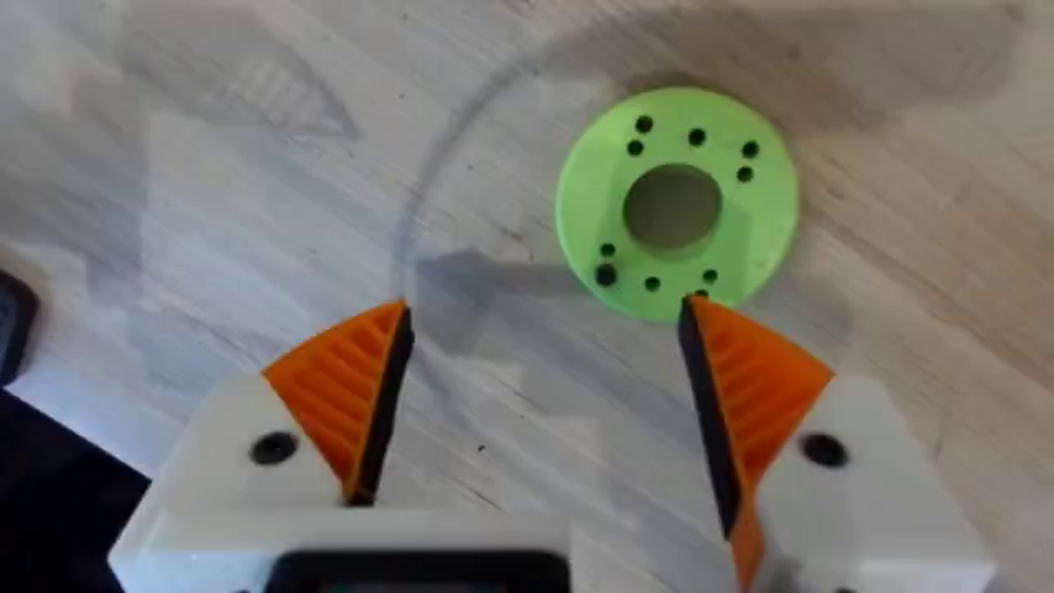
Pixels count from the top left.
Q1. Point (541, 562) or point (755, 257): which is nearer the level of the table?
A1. point (755, 257)

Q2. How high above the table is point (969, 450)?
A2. about 0.0cm

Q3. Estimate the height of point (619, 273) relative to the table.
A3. about 2.0cm

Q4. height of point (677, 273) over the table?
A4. about 2.0cm

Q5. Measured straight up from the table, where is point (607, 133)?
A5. about 1.9cm

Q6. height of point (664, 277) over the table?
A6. about 2.1cm

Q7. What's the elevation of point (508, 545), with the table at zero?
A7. about 17.5cm

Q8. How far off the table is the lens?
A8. about 24.1cm

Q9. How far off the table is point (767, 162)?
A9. about 1.9cm

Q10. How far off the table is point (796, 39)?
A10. about 0.0cm

